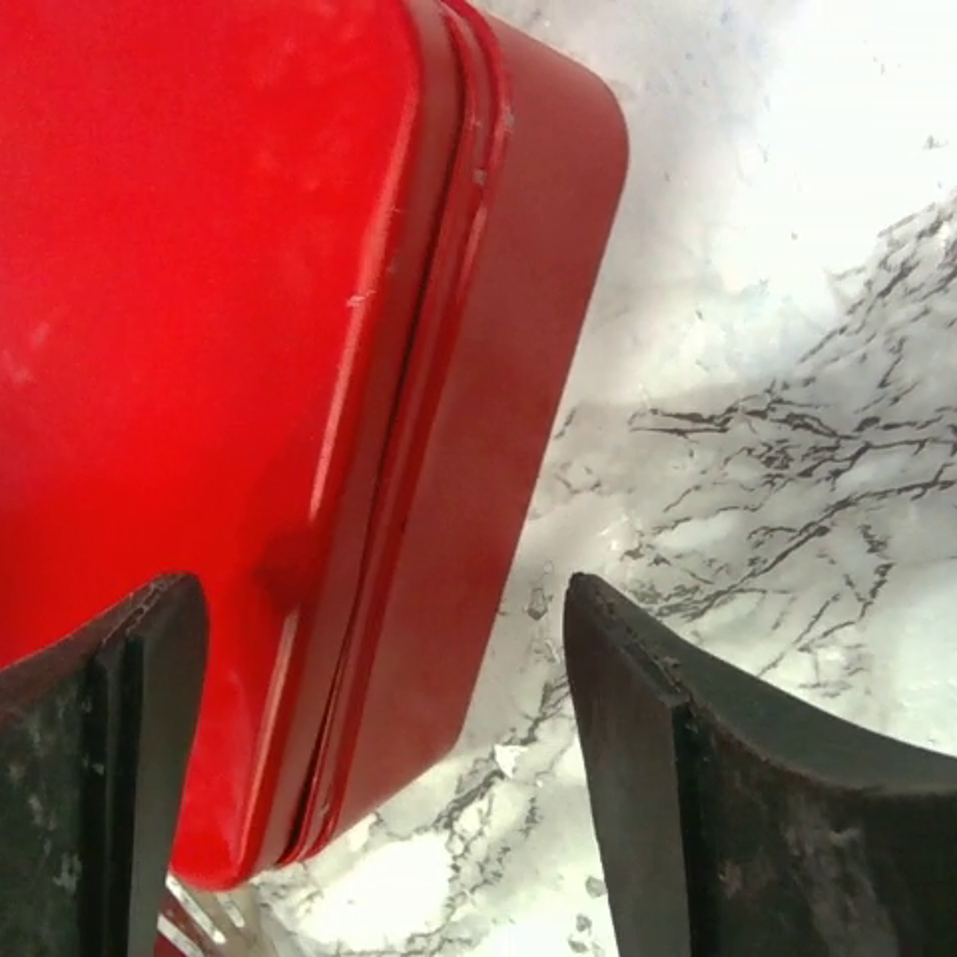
Input: you're the gripper. is the red box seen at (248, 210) less than 3 cm from your fingertips?
Output: No
